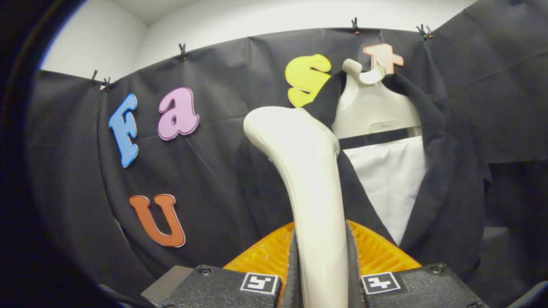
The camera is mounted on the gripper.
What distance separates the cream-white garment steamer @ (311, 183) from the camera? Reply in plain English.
Seen from the camera, the cream-white garment steamer @ (311, 183) lies at a depth of 12.5 centimeters.
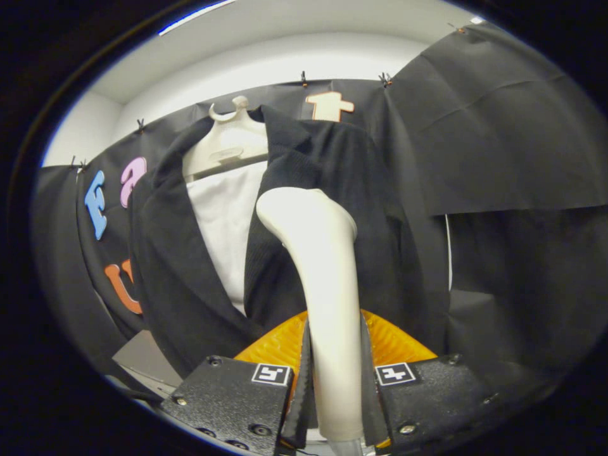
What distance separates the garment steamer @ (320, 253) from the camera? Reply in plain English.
Seen from the camera, the garment steamer @ (320, 253) lies at a depth of 12.8 centimeters.
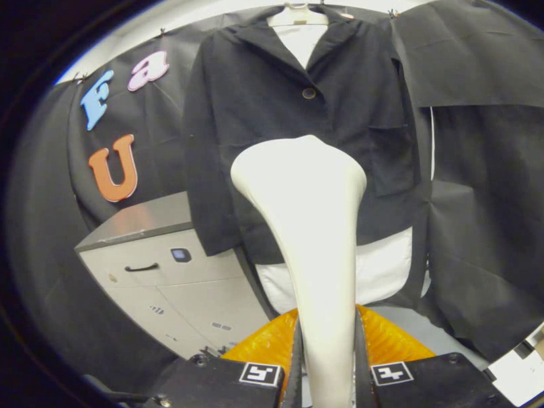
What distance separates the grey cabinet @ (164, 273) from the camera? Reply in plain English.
Seen from the camera, the grey cabinet @ (164, 273) lies at a depth of 43.3 centimeters.
